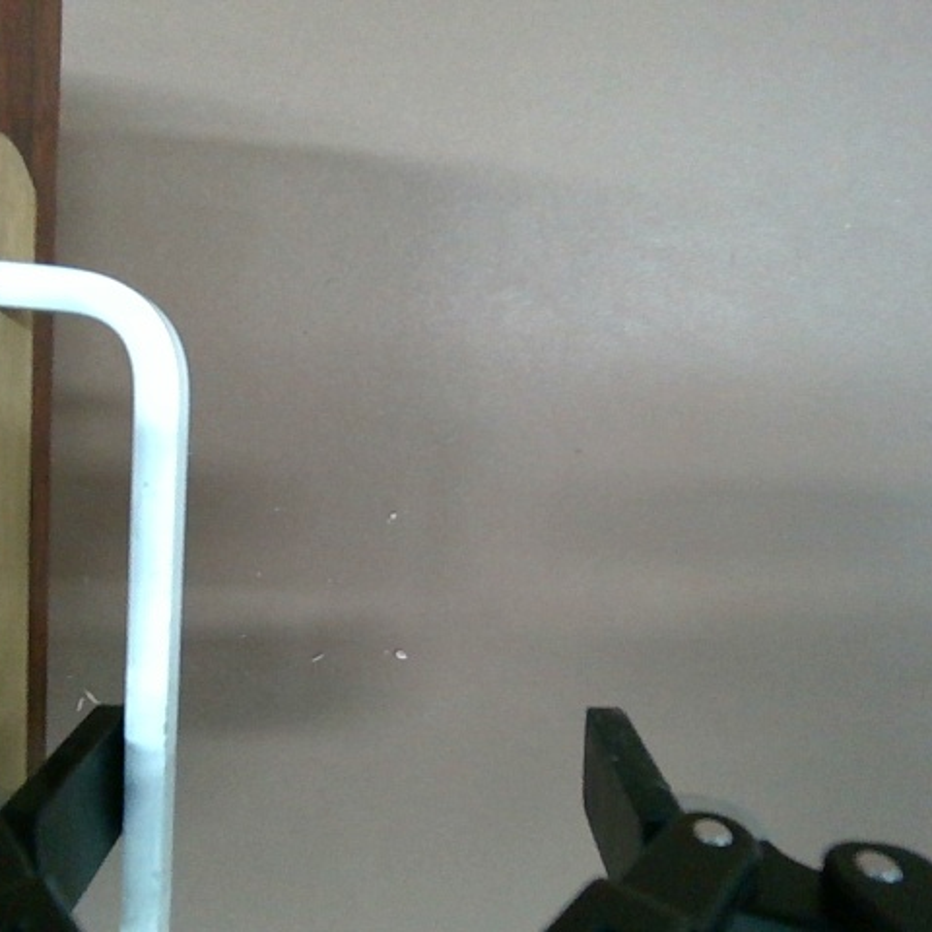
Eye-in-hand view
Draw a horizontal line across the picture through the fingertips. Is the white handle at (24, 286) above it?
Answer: yes
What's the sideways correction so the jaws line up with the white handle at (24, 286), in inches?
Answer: left: 2.3 inches
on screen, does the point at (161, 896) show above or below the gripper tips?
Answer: below
